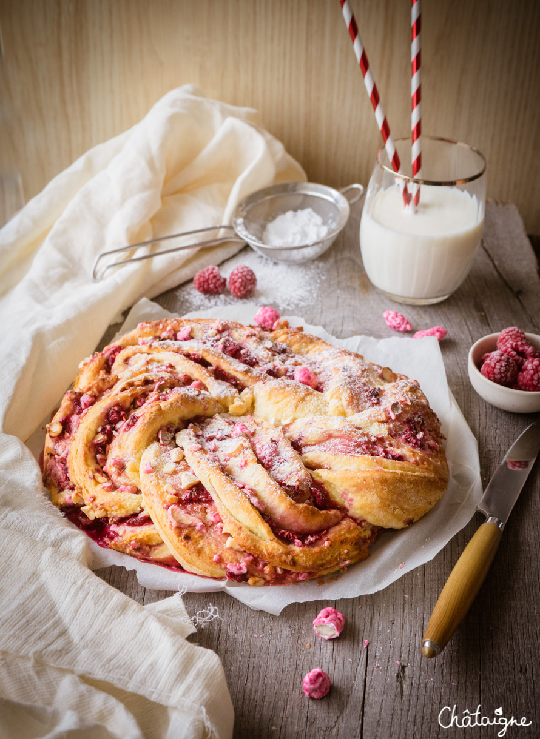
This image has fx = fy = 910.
Measure the width of the glass of milk at (x=427, y=226) from the image. Give it in cm.
8
How big is the fine mesh sieve at (x=258, y=220) along its longest side (cm)?
22
What's your best estimate of how long the glass of milk at (x=427, y=226) is (cm)?
12
Distance of the fine mesh sieve at (x=258, y=220) from the lens (cm)?
72
What's the 3D distance the wooden knife handle at (x=462, y=588) to the golden brioche crust at (x=242, y=451) (cm)?
13
Between the golden brioche crust at (x=242, y=451) and the glass of milk at (x=427, y=226), which is at greater depth?
glass of milk
